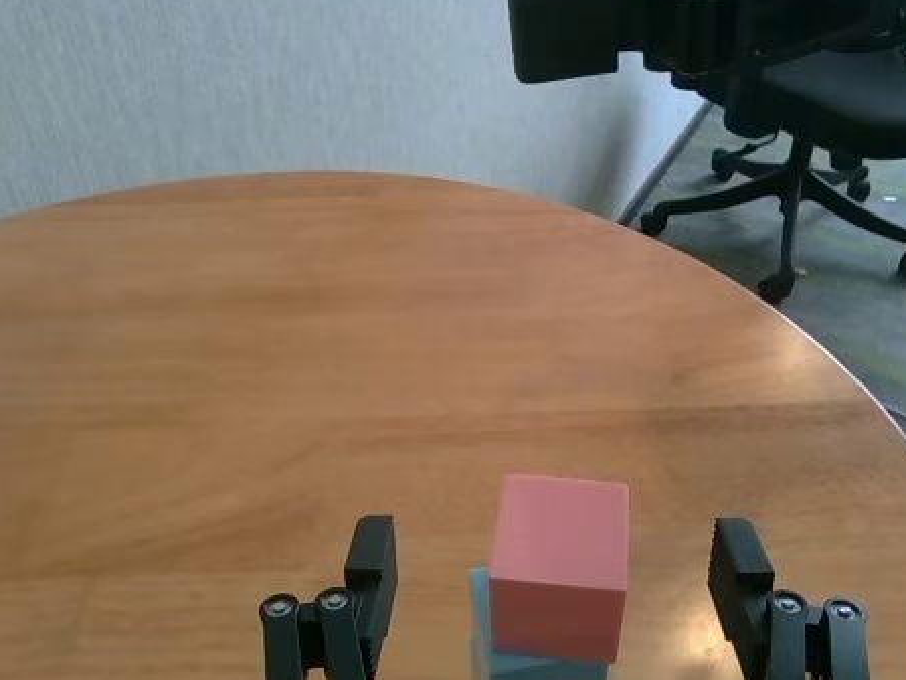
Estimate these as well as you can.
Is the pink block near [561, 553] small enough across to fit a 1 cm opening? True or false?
False.
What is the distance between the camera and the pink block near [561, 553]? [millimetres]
The pink block near [561, 553] is at a depth of 158 mm.
